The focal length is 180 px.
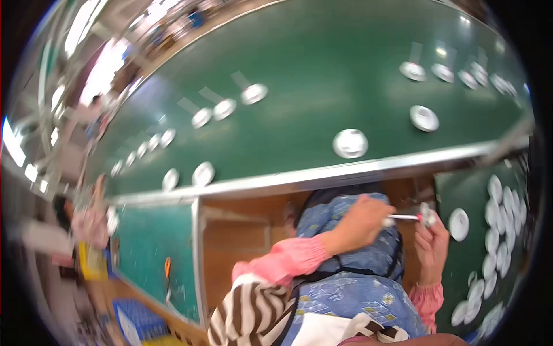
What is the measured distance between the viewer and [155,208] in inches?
24.41

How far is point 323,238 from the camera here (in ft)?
1.052

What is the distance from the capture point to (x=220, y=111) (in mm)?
576

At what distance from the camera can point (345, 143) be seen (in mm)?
382

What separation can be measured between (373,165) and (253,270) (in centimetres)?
35.1

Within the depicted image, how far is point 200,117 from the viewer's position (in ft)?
1.985

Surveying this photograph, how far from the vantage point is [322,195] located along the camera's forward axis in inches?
26.92

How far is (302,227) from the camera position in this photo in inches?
21.72

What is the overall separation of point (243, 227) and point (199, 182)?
610 millimetres

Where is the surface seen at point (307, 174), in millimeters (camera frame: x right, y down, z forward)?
(80, -4, 389)

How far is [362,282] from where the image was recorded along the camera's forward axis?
0.240 metres

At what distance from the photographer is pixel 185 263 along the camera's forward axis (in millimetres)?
514

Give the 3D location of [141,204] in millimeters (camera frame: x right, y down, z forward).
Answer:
(-618, 136, 667)

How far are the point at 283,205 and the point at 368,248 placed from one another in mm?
739

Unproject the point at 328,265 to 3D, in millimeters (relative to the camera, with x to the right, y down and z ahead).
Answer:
(136, 213, 372)
